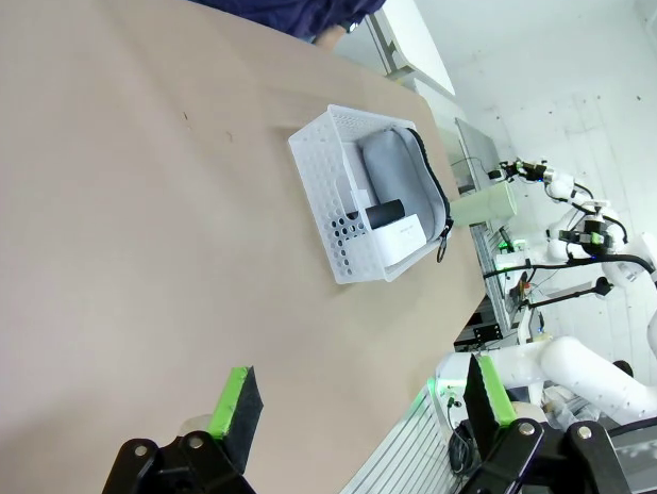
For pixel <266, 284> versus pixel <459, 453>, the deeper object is pixel <459, 453>.
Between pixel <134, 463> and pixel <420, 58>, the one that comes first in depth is pixel <134, 463>.
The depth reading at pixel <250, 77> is 44.1 centimeters.
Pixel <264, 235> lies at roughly 39.5 centimeters from the camera.
